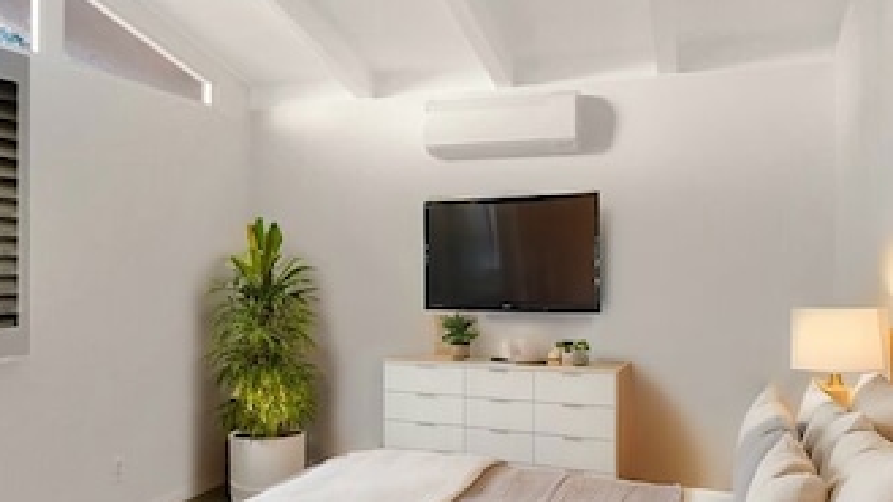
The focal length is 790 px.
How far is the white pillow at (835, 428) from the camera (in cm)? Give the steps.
Edge pixels: (813, 464), (866, 418)
Real size ≈ 19.5 cm
Size in pixels = √((866 − 813)² + (464 − 418)²) = 70 px
Distance = focal length × real size / size in pixels = 790 × 19.5 / 70 = 220.1 cm
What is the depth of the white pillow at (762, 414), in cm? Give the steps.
Edge pixels: (739, 423), (794, 423)
Real size ≈ 17.7 cm
Size in pixels = 794 − 739 = 55 px
Distance = focal length × real size / size in pixels = 790 × 17.7 / 55 = 254.2 cm
